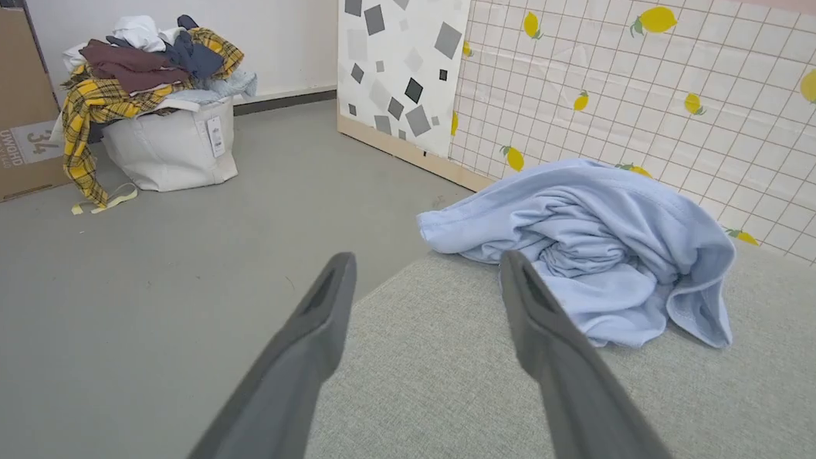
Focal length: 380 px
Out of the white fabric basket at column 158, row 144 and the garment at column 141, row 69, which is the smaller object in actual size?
garment

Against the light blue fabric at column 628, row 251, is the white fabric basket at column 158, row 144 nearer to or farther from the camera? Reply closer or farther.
farther

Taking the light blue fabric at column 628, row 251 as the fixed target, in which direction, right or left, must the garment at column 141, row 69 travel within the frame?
right

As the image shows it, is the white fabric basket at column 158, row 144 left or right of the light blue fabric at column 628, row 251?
left

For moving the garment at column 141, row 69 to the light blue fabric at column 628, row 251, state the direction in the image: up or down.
down

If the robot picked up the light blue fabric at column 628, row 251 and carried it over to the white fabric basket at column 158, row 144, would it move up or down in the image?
up

